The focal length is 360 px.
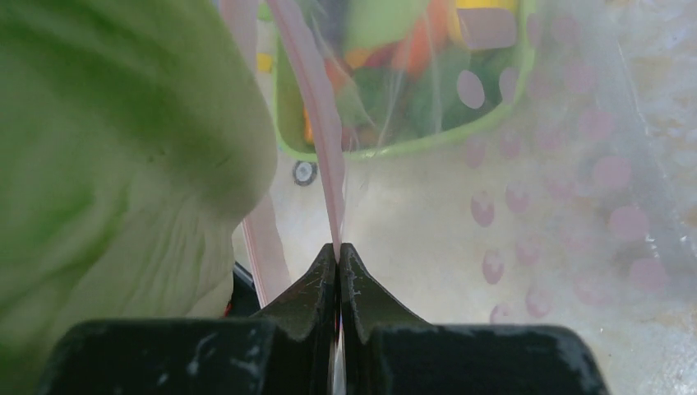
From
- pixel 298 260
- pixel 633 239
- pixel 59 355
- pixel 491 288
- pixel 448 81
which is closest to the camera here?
pixel 59 355

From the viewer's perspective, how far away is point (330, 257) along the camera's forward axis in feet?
0.411

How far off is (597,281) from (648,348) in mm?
58

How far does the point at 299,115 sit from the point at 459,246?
0.240 m

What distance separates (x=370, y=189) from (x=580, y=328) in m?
0.245

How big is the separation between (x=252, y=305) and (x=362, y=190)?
222mm

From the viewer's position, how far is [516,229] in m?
0.336

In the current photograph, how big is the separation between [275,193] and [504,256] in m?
0.308

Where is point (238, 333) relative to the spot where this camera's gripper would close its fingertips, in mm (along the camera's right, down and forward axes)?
(-6, -8, -117)

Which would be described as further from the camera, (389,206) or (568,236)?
(389,206)

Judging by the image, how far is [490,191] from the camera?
0.354m

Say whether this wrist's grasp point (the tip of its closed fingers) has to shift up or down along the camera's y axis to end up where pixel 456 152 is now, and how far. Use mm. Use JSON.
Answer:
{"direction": "up", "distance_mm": 71}

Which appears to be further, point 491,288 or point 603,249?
point 491,288

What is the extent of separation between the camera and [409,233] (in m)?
0.391

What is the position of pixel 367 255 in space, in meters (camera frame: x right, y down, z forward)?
(0.022, 0.064, 0.414)

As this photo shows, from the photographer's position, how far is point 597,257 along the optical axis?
0.299 meters

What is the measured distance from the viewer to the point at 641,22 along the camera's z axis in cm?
30.8

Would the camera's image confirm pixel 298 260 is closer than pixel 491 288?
No

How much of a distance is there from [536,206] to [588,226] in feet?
0.146

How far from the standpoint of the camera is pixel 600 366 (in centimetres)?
28.7

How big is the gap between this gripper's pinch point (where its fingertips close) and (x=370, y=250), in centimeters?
26.8

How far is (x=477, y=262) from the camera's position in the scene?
0.350 m

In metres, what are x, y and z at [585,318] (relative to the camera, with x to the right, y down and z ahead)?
(0.200, 0.100, 0.297)

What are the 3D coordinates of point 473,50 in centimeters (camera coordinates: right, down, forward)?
(13.0, -15.6, 37.0)

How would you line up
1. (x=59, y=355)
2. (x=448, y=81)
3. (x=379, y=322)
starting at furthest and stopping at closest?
1. (x=448, y=81)
2. (x=379, y=322)
3. (x=59, y=355)

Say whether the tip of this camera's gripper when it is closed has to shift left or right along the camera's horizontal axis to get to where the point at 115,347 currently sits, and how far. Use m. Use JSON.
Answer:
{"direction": "left", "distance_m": 0.017}

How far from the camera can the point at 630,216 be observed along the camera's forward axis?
0.292 m
